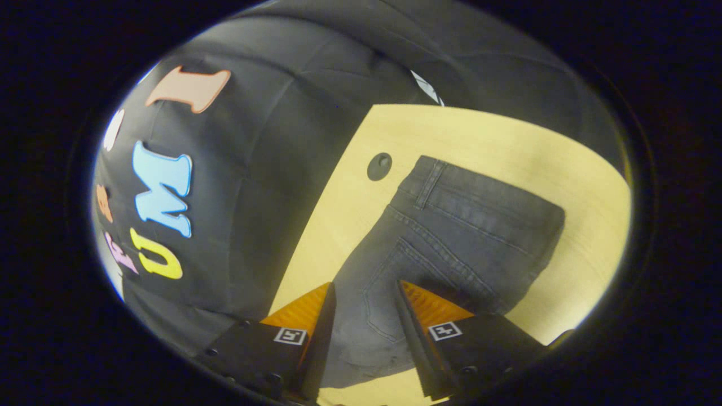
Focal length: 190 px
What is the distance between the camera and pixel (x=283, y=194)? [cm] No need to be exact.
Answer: 51 centimeters.
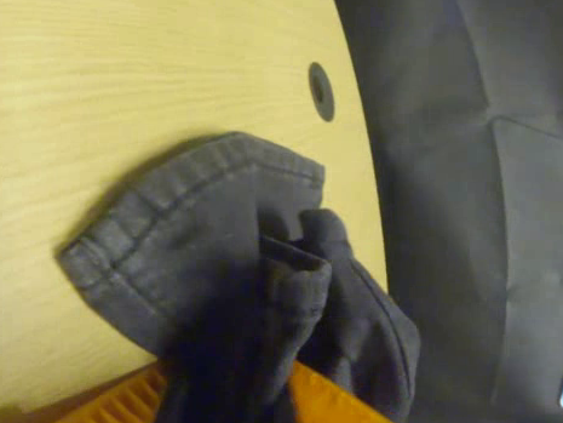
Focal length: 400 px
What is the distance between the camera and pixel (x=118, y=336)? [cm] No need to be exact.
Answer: 12 centimeters.
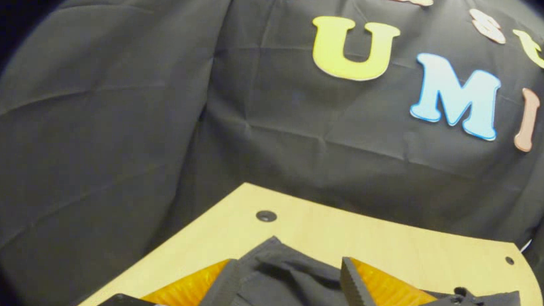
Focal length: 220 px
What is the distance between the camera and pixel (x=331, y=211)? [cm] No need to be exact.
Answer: 64 centimeters.
